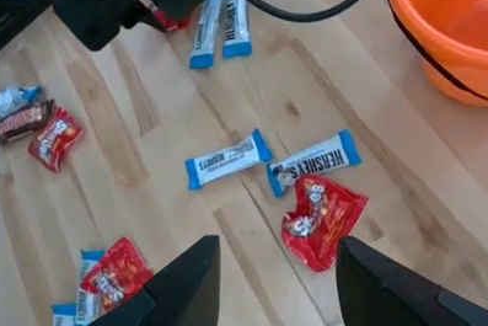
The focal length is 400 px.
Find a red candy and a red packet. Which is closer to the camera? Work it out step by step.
Red candy: at (48, 148), depth ≈ 49.1 cm
Red packet: at (323, 217), depth ≈ 35.8 cm
Compare the depths: 35.8 < 49.1
Closer to the camera: red packet
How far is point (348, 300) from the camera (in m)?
0.097
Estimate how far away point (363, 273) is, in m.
0.088
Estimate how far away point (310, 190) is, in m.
0.362
